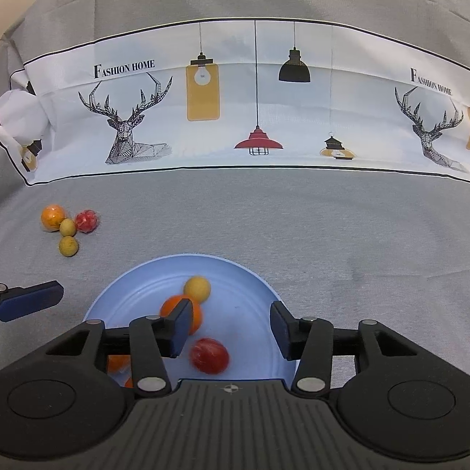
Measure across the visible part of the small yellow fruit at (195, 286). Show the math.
Physical size ≈ 2.5 cm
Edges: (187, 281), (209, 296)
Apparent size = √((209 − 187)² + (296 − 281)²) = 27 px
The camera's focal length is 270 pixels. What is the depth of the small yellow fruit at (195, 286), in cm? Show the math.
Distance from the camera = focal length × physical size / apparent size = 270 × 2.5 / 27 = 25.0 cm
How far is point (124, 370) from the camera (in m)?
0.205
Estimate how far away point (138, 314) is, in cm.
25.4
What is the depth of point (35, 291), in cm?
13.7
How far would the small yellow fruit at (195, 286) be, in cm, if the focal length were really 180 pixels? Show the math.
Distance from the camera = focal length × physical size / apparent size = 180 × 2.5 / 27 = 16.7 cm
